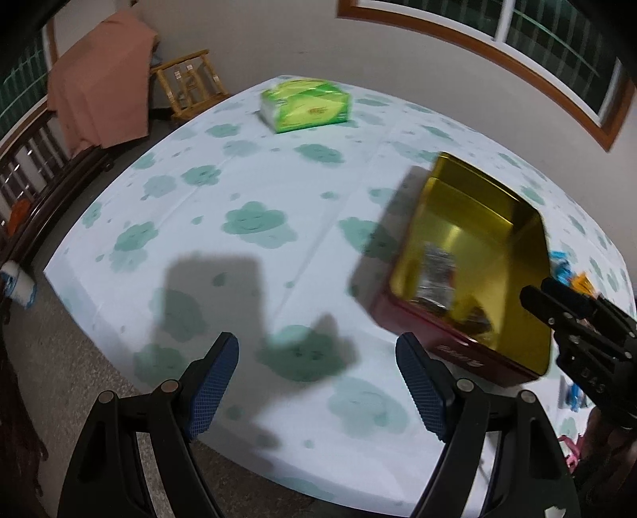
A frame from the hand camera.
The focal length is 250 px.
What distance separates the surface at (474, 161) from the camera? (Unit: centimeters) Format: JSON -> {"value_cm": 35.2}
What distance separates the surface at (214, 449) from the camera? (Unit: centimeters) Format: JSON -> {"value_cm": 13.9}
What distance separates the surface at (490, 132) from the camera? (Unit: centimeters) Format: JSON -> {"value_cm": 83.9}
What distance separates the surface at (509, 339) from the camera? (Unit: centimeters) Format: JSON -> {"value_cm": 19.1}
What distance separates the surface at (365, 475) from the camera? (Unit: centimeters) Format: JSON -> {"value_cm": 13.5}
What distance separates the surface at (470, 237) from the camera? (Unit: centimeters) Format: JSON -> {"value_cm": 25.6}
